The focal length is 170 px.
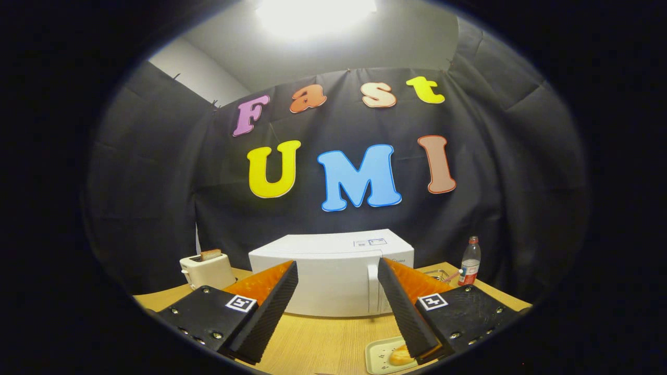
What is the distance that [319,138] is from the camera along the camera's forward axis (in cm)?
78.3

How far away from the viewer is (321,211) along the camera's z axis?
0.725 m

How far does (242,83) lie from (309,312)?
295.9cm

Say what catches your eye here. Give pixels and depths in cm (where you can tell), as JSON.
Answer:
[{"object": "white microwave", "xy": [323, 276], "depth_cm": 33.6}, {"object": "clear plastic bottle", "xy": [471, 266]}, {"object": "wooden table", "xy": [318, 338]}, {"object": "small white toaster", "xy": [207, 270], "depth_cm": 41.1}, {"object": "bread roll", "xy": [400, 355]}]

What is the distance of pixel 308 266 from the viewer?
34.0 cm

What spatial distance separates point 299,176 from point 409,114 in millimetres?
651

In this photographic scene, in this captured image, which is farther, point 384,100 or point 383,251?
point 384,100

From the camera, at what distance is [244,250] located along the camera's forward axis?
0.747 m

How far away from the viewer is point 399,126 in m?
0.720

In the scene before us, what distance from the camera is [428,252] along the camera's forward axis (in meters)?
0.621

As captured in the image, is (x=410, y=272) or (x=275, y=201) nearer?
(x=410, y=272)

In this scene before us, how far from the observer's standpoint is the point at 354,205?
0.706 m

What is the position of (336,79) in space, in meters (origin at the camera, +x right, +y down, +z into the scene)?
(-0.007, -0.824, 0.837)

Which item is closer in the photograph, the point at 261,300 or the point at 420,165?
the point at 261,300

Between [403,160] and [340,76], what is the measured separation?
749mm

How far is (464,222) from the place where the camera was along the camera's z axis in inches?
23.38

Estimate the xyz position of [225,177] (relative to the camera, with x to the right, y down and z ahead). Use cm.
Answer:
(-64.1, -11.1, 81.8)

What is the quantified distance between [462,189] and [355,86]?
33.61 inches
